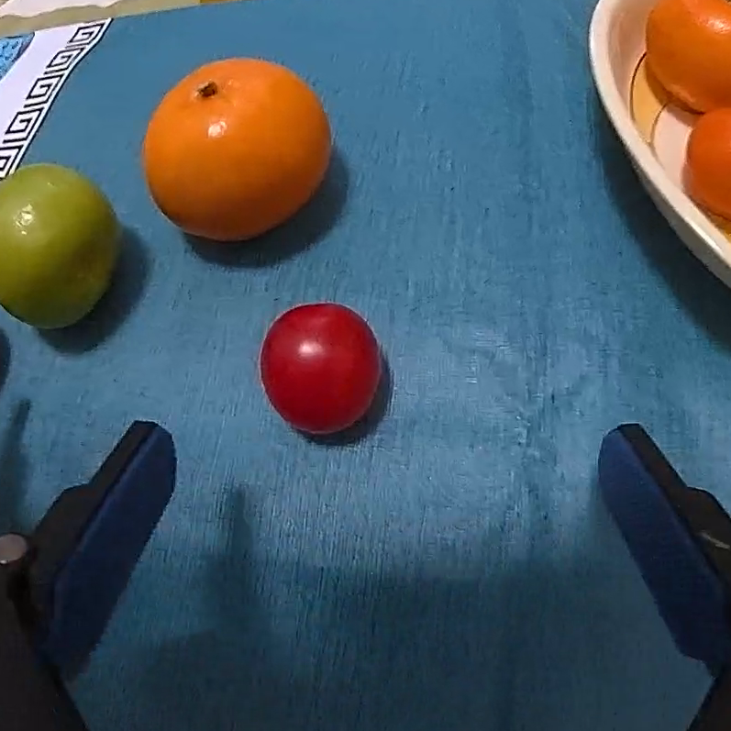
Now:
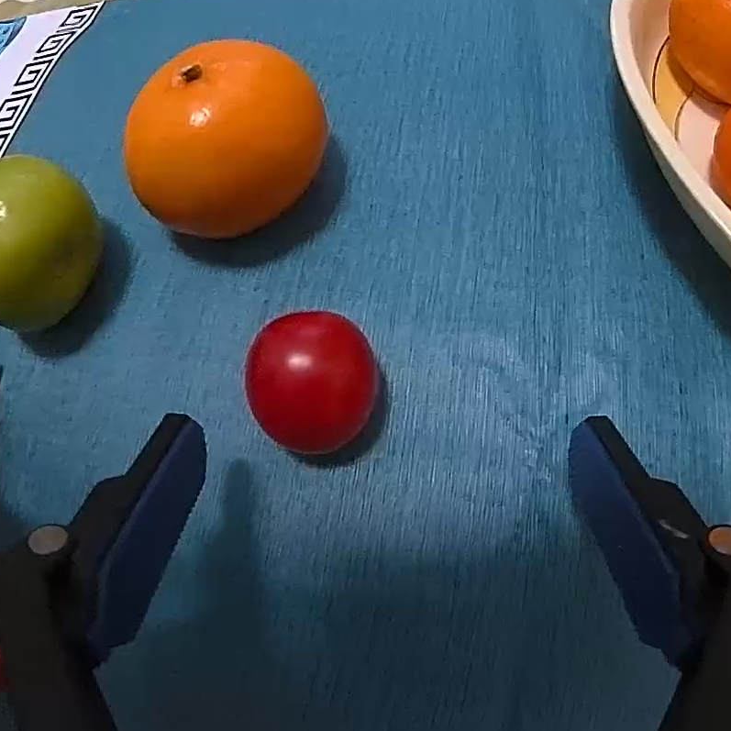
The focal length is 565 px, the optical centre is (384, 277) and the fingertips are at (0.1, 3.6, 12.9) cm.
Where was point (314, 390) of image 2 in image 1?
[323, 375]
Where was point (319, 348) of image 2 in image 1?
[327, 338]
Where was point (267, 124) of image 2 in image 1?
[276, 136]
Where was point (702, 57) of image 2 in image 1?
[675, 70]
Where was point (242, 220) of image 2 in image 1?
[253, 224]
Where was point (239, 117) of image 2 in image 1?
[251, 130]
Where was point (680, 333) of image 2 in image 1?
[655, 322]
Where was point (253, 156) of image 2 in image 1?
[263, 165]
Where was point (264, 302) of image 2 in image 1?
[274, 299]
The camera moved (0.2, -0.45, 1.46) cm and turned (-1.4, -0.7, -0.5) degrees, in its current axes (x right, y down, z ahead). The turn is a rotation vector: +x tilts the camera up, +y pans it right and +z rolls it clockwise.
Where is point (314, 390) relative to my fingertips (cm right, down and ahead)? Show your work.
Match in image 1: (323, 375)
Lens distortion: small
Without the rotation = (323, 375) rotated by (1.4, 0.7, 0.5) degrees = (329, 360)
Parallax in y = 360 − 390 = -30 px
Pixels from centre = 360 − 277 = 83 px
Depth = (focal length × move down − pixels from centre × move ahead) / parallax = (565 × (-0.45) − 83 × 1.46) / (-30) = (-254.25 − 121.18) / (-30) = -375.43 / (-30) = 12.5 cm
Right of the camera = (x − centre x) × depth / focal length = (314 − 384) × 12.5 / 565 = -1.5 cm
Down from the camera = (y − centre y) × depth / focal length = (390 − 277) × 12.5 / 565 = 2.5 cm
Offset = (right, down, depth) − fingertips = (-1.5, 2.5, 12.5) − (0.1, 3.6, 12.9) = (-1.6, -1.1, -0.4) cm
Between the fingers? maybe
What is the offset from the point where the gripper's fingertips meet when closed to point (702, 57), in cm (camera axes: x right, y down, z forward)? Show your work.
Match in image 1: (675, 70)
Lens distortion: too large to triangulate
Depth by eye ≈ 15.2 cm
Right of the camera ≈ 10.3 cm
Down from the camera ≈ -7.2 cm
Offset = (right, down, depth) − fingertips = (10.3, -7.2, 15.2) − (0.1, 3.6, 12.9) = (10.2, -10.8, 2.3) cm
Between the fingers? no
